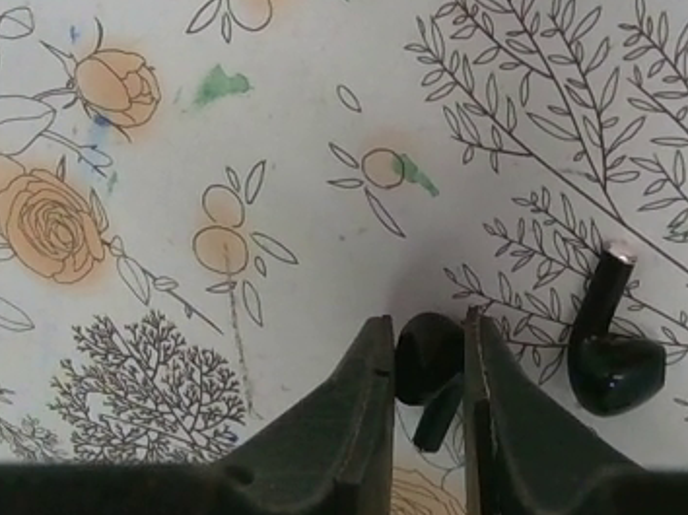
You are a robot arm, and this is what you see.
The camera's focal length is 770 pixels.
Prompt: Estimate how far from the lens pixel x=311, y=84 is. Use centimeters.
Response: 14.5 centimeters

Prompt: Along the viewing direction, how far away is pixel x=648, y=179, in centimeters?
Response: 12.9 centimeters

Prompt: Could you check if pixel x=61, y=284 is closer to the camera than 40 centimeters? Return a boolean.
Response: true

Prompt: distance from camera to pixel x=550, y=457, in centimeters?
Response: 7.9 centimeters

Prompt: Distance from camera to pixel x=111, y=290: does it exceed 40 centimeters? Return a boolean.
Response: false

